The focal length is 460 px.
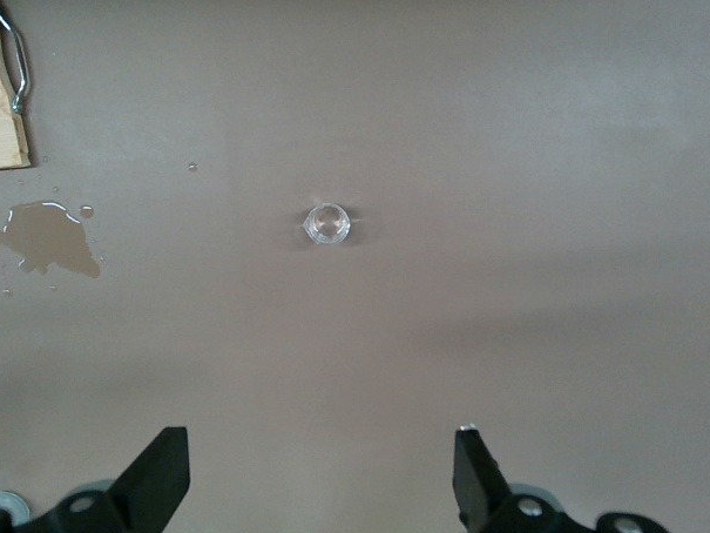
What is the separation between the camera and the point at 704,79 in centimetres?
56.2

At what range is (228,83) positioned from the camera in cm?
54.8

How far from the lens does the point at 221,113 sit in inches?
21.81

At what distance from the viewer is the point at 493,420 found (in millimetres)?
639

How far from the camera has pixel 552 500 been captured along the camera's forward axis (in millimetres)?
667

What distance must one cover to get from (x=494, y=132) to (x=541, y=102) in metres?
0.067

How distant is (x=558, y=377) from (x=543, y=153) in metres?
0.307

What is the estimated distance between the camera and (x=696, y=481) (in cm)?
66.8

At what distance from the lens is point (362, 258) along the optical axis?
0.591 meters

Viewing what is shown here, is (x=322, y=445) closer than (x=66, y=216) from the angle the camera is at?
No

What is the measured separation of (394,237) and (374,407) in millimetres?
240

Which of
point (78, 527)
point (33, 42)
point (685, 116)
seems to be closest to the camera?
point (78, 527)

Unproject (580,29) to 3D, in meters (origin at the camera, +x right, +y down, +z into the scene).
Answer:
(0.271, -0.285, 0.547)

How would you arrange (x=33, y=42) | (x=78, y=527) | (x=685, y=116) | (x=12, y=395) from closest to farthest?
(x=78, y=527) < (x=33, y=42) < (x=685, y=116) < (x=12, y=395)

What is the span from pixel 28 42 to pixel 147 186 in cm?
20.7

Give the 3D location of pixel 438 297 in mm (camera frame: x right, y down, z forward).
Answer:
(111, 41, 604)

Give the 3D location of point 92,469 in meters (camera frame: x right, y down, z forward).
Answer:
(-0.375, 0.289, 0.637)

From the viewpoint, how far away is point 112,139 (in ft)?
1.824

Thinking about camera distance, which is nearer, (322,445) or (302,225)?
(302,225)

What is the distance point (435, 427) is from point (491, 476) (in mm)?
555

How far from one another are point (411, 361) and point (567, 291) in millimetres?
229

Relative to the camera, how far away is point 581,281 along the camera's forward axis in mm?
605
